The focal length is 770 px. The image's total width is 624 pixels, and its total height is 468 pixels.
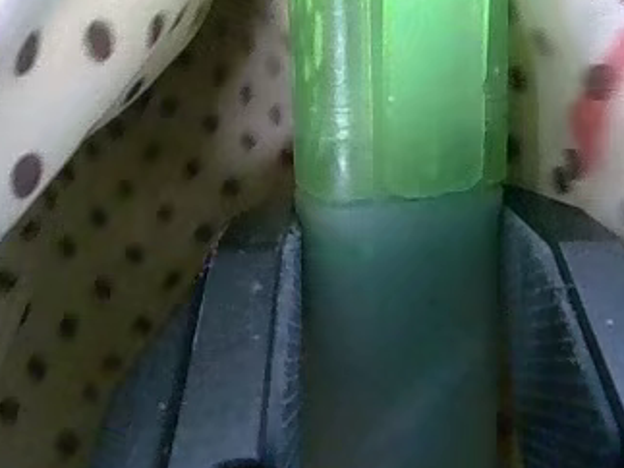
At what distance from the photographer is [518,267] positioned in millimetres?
82

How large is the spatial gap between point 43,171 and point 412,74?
0.040 m

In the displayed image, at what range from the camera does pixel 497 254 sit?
89mm

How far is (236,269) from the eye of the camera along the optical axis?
7.7cm

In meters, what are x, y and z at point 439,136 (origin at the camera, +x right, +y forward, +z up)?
(0.014, 0.083, 0.011)

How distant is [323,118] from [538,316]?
31 millimetres

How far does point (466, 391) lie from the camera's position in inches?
3.63

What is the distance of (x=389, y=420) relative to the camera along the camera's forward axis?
91mm

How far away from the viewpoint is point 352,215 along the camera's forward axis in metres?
0.085

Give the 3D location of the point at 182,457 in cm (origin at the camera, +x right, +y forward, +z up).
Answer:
(-1.0, 6.1, -1.7)

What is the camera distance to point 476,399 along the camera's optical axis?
0.093 m

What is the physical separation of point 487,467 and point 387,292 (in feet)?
0.087

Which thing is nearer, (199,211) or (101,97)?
(101,97)

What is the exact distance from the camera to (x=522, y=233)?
81mm

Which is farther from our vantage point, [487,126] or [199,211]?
[199,211]

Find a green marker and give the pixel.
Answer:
[400,53]
